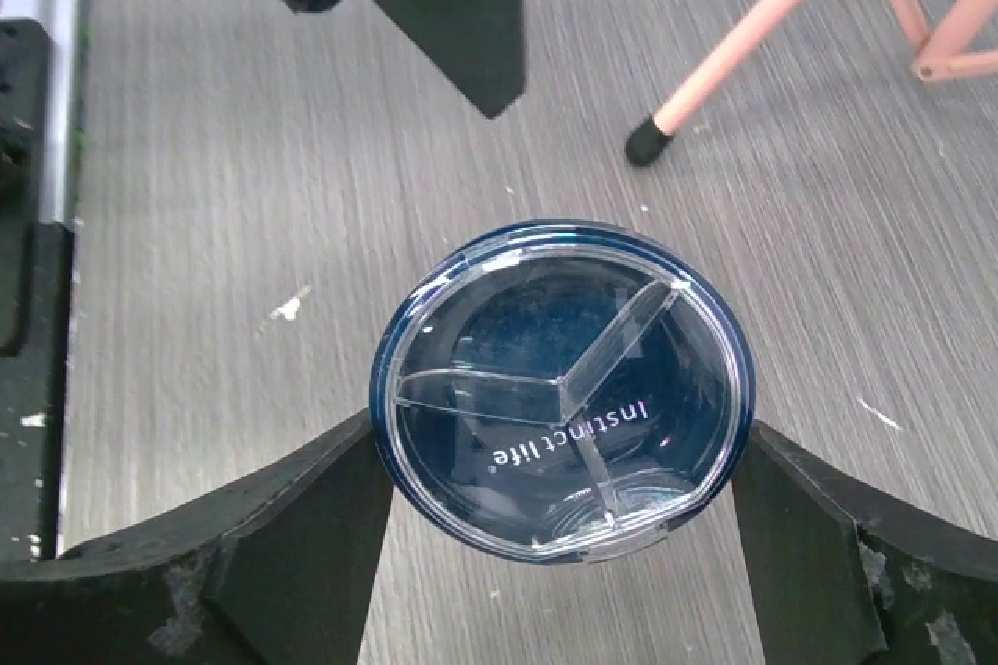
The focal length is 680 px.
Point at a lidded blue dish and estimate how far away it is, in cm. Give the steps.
Location: (563, 354)
Edges: (369, 392), (754, 392)
Size in pixels = 754 - 369 = 385 px
Actual size ≈ 7.2 cm
Depth = focal length · actual size / size in pixels = 680 · 7.2 / 385 = 12.7 cm
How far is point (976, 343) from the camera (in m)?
0.352
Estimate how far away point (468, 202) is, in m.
0.359
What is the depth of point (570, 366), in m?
0.129
